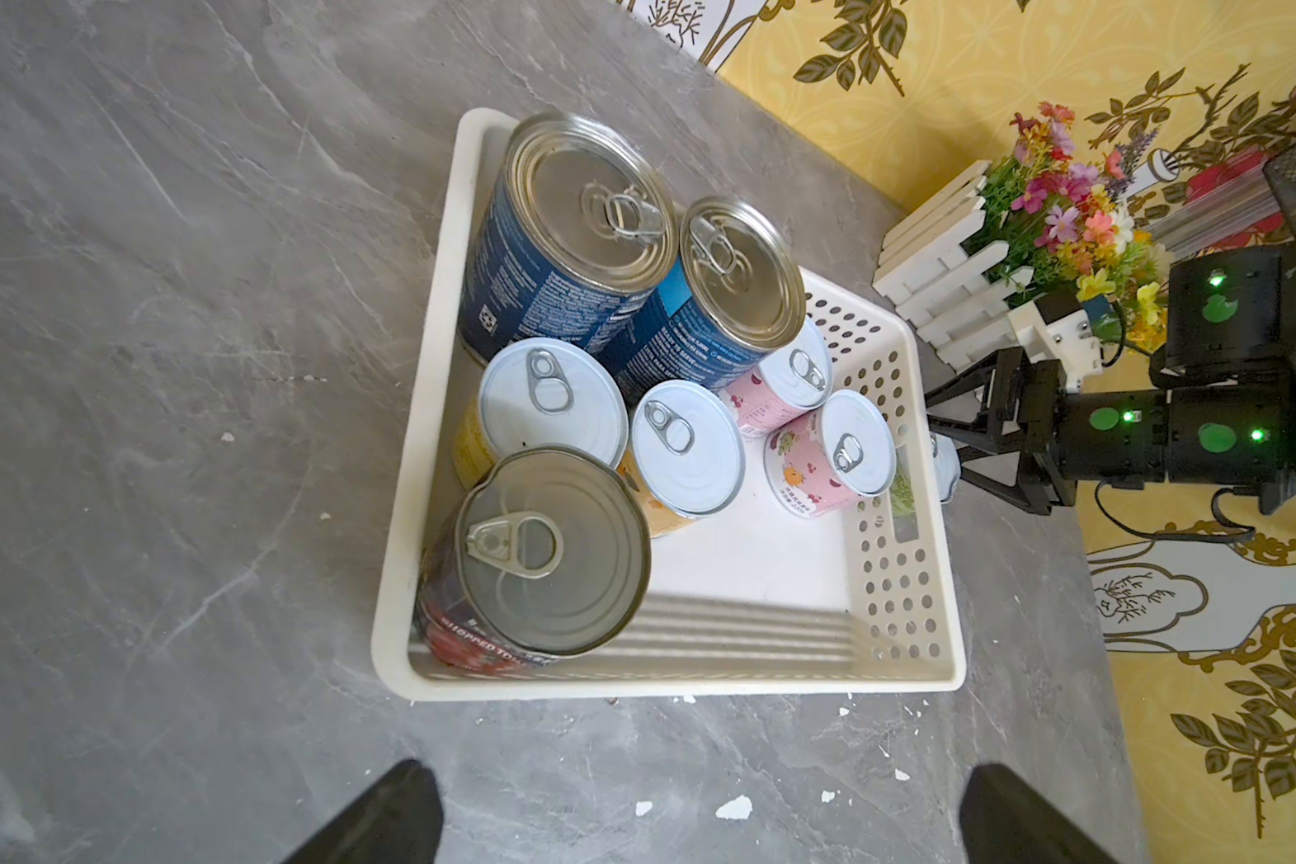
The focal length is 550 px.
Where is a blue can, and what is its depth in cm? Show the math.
Pixel: (574, 252)
Endpoints: (482, 222), (659, 281)
Apparent size = sqrt((659 - 482)**2 + (281 - 222)**2) = 187 px
Actual size ~ 8.2 cm
Distance from the camera = focal length * actual size / apparent size = 550 * 8.2 / 187 = 24.1 cm
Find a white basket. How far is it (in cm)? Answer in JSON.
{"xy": [783, 603], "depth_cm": 39.7}
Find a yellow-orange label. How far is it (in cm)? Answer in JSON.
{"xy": [667, 517], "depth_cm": 30.5}
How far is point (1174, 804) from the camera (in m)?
0.628
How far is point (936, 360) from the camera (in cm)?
61.2
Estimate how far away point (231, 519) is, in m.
0.240
